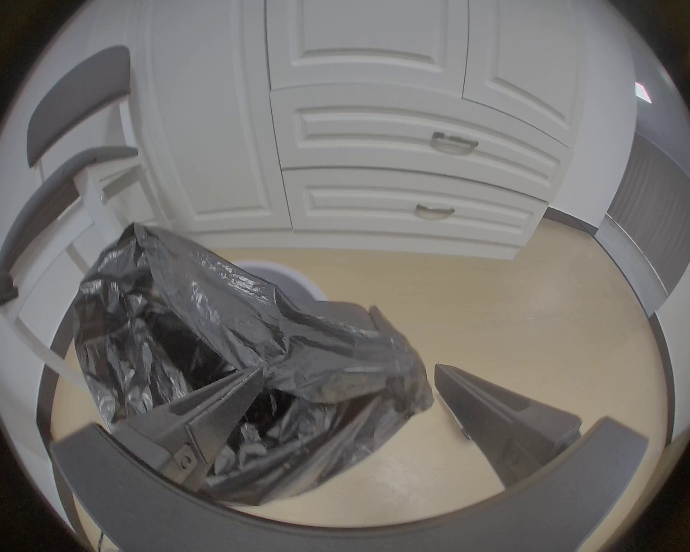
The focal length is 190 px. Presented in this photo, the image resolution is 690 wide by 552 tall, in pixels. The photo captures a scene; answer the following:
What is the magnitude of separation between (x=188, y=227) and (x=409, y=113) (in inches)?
29.79

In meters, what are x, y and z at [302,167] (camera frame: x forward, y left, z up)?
(0.401, 0.102, 0.260)

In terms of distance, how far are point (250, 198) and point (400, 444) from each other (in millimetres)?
662

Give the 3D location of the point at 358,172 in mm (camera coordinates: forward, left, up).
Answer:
(405, -31, 246)

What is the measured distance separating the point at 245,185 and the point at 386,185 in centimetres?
37.2

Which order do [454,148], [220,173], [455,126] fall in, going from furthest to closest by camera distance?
[220,173]
[454,148]
[455,126]

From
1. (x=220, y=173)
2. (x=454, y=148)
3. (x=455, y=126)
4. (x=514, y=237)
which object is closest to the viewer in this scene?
(x=455, y=126)

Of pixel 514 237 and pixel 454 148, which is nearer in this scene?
pixel 454 148

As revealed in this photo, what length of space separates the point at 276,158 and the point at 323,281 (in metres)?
0.337

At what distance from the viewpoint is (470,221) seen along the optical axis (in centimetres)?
47.0

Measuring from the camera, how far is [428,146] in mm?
340

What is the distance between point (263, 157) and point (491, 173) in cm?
56.3

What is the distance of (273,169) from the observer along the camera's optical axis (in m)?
0.406

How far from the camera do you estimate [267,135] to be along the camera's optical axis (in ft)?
1.125

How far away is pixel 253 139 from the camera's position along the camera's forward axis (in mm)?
347

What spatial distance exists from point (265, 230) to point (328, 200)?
0.233 metres

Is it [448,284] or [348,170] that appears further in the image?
[448,284]

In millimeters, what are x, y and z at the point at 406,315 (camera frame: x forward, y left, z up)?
(433, -148, -94)

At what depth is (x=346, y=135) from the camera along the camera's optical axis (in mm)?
342

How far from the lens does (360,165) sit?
15.44 inches

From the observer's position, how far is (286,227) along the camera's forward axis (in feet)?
1.760

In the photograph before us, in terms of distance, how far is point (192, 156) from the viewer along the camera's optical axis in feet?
1.185
